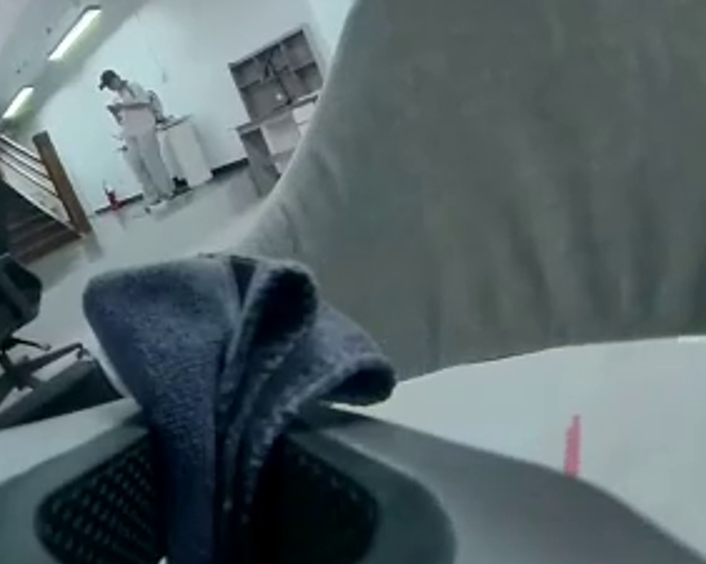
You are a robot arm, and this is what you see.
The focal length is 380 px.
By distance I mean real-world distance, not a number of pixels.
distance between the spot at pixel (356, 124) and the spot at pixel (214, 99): 4.0 m
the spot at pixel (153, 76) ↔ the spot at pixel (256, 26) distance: 1.6 m
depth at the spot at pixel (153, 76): 3.5 m
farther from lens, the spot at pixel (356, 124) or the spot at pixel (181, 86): The spot at pixel (181, 86)
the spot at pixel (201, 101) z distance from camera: 3.5 m
